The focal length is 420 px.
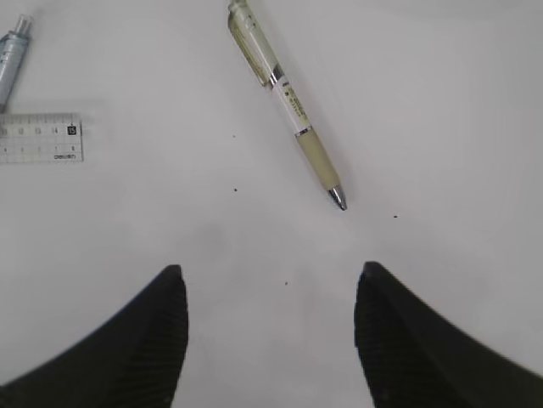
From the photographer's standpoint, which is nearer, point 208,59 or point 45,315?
point 208,59

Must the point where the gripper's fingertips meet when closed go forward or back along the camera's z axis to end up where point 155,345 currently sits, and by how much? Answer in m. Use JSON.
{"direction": "back", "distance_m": 0.031}

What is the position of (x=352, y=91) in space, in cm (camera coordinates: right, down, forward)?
(4.8, -5.8, 25.2)

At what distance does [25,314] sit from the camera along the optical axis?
270mm

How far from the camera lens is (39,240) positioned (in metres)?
0.264

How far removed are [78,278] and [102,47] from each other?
14.4 cm

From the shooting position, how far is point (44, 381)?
0.067m

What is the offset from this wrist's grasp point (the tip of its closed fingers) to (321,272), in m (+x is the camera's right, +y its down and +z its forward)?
(0.032, 0.028, 0.144)

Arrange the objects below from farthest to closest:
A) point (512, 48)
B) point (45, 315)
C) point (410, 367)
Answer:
point (45, 315), point (512, 48), point (410, 367)

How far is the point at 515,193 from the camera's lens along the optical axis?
258 millimetres

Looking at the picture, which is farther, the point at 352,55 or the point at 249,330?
the point at 249,330

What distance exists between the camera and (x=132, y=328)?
0.277ft

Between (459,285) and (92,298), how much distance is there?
9.22 inches

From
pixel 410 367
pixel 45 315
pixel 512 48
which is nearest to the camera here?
pixel 410 367

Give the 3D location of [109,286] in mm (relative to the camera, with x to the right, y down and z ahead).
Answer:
(-105, 62, 267)

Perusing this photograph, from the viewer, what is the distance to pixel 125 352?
76 mm

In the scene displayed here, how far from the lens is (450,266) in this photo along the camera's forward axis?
0.264 meters

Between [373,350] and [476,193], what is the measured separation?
18.9 cm

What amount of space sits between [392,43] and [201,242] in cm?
16.8

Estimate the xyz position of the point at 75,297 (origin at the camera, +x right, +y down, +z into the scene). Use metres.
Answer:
(-0.126, 0.070, 0.269)

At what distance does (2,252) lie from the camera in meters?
0.265

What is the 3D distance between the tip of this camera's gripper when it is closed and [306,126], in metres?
0.140

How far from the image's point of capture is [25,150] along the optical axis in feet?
0.810

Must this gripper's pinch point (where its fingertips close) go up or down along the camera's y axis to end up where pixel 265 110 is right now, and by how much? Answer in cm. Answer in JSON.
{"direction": "up", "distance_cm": 7.3}

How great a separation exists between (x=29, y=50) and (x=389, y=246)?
0.249 meters

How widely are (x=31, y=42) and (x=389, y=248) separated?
0.820ft

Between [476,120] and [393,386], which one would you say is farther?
[476,120]
